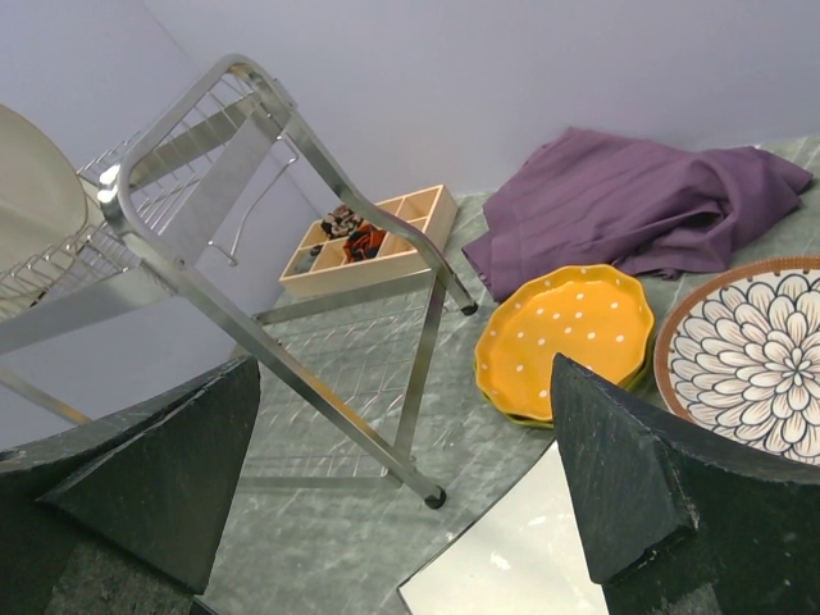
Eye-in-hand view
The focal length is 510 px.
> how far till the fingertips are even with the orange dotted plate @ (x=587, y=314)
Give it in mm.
260 mm
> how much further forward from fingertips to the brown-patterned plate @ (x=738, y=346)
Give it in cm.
17.8 cm
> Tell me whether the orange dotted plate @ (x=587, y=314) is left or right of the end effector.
right
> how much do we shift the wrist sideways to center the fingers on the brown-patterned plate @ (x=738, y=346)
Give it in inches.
right: 11.3 in
